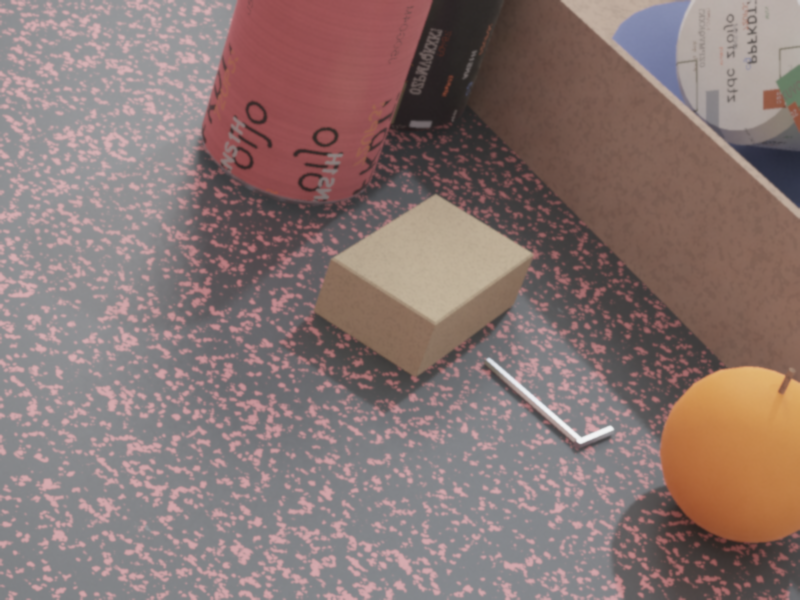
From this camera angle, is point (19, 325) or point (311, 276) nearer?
point (19, 325)

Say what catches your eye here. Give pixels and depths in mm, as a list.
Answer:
- box [422,284]: 804 mm

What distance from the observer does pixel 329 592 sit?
2.275 ft

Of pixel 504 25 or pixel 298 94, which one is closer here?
pixel 298 94

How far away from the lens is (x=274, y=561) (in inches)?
27.46

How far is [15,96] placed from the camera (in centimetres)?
87.7

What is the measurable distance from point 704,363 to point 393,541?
0.199 m

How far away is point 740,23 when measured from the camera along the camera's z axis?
37.81 inches

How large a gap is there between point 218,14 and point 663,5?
0.773ft

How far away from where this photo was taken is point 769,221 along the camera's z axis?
0.841 meters

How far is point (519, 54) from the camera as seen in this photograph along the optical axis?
949 millimetres

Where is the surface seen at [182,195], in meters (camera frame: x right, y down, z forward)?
(-0.087, -0.042, 0.854)

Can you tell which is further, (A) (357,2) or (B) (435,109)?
(B) (435,109)

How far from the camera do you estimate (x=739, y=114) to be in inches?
37.79

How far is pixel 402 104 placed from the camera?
931 millimetres

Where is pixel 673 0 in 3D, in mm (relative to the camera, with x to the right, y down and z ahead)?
(145, -159, 1135)

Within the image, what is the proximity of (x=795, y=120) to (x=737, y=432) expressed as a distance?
21.9cm

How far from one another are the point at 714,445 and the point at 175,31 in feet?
1.129
